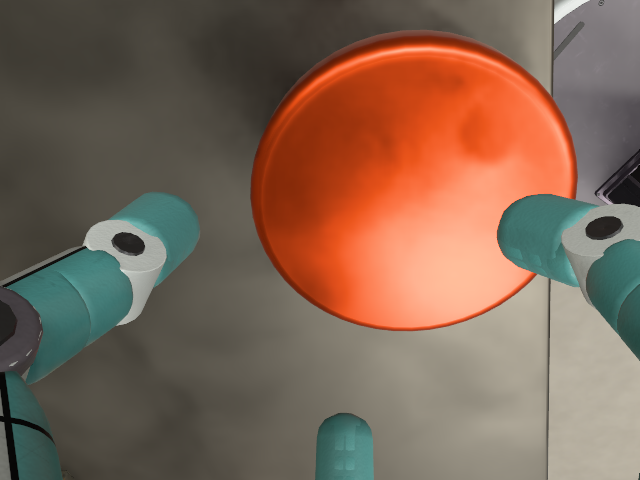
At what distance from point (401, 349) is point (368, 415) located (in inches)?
1.72

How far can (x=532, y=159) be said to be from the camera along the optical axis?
12.8 cm

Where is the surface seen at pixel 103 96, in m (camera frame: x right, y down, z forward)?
(-0.072, -0.048, 0.167)

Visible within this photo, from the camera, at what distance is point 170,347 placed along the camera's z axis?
0.729ft

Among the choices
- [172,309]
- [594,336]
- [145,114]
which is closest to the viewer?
[145,114]

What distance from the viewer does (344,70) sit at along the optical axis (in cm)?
12.0

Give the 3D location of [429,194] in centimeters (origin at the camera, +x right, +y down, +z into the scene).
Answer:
(3.0, -1.2, 13.5)

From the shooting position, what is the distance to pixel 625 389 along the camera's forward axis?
147.3 cm

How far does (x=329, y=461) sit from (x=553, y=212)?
84 millimetres

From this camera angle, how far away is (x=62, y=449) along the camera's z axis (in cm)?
26.5

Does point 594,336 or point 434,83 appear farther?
point 594,336

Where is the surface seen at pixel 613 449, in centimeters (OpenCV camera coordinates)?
(94.3, 67.3, 160.6)

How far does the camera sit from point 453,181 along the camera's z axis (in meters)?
0.133

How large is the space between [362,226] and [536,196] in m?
0.052

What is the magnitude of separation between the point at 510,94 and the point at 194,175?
0.109m

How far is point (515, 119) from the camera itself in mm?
123

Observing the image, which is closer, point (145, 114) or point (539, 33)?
point (539, 33)

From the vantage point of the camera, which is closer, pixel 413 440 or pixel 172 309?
pixel 172 309

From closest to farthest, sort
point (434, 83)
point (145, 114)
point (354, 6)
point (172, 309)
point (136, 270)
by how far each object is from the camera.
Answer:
point (136, 270) < point (434, 83) < point (354, 6) < point (145, 114) < point (172, 309)

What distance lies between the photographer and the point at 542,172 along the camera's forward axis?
129mm

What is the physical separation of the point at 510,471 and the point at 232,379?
0.476 ft

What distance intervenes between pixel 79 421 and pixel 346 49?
22.8cm

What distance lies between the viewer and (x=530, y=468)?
0.806 ft
